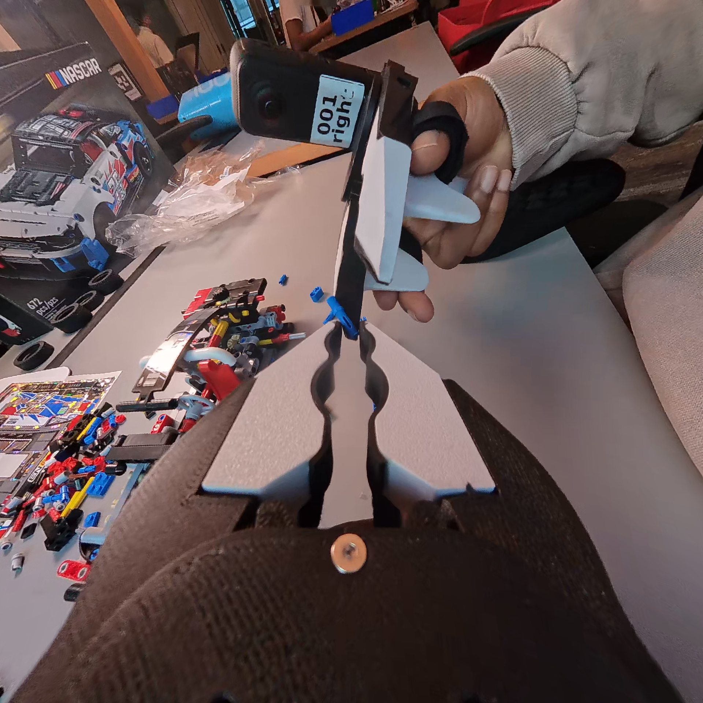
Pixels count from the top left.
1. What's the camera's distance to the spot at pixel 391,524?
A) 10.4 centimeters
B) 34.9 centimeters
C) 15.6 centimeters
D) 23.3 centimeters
C
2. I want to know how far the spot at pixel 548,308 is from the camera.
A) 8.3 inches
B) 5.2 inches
A
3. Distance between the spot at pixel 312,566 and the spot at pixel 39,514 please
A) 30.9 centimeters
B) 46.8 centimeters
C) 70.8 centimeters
A
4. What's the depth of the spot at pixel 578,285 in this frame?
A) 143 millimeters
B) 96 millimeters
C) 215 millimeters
C
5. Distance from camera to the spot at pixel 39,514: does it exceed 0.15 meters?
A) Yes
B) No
A
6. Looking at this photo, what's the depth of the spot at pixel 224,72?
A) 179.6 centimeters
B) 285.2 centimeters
B
